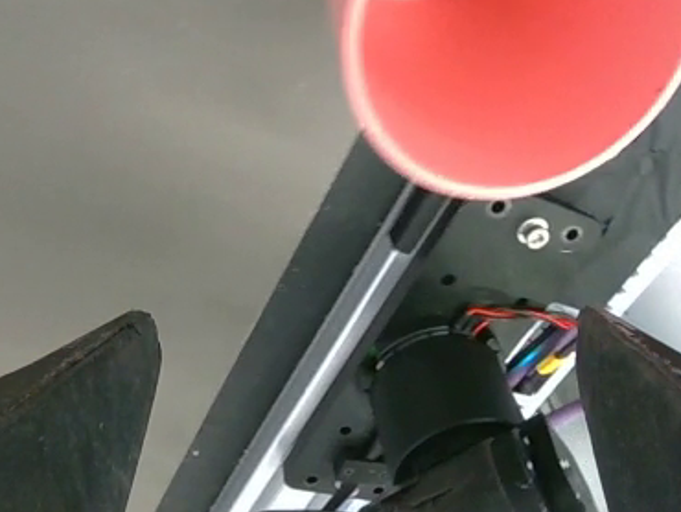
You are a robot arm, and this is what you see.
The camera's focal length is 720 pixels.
Q1. So which is further, pixel (258,256) or pixel (13,500)?
A1. Pixel (258,256)

Q2. Q: distance between pixel (13,500) and pixel (402,256)? Round it. Spell it out.
A2. Twenty-three centimetres

Q3. Taking depth into account, what's the distance between pixel (65,367) and pixel (100,177)? Round it. Spell it out.
A3. Seventeen centimetres

Q4. Relative to the camera, is pixel (363,459) nearer than pixel (444,371)? Reply YES or NO.
A4. NO

Q5. which one closer to camera, pixel (402,256) or pixel (65,367)?
A5. Pixel (65,367)

Q6. Report the depth value at pixel (100,177). Round it. Spell it out.
A6. Twenty-seven centimetres

